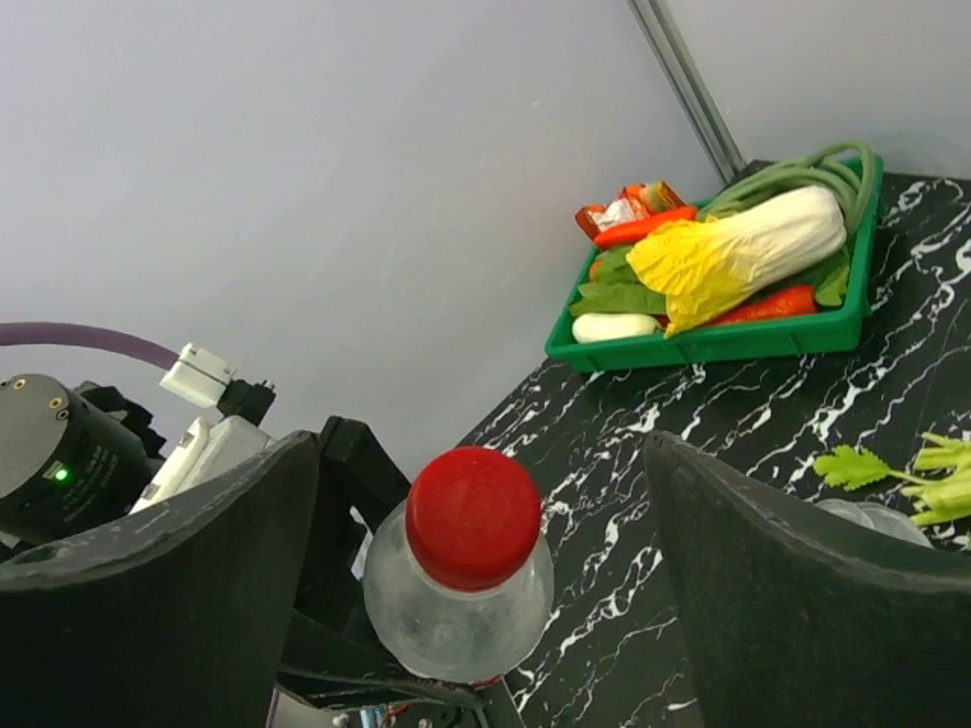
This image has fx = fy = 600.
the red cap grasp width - 1.2 in.
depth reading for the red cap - 5.3 in.
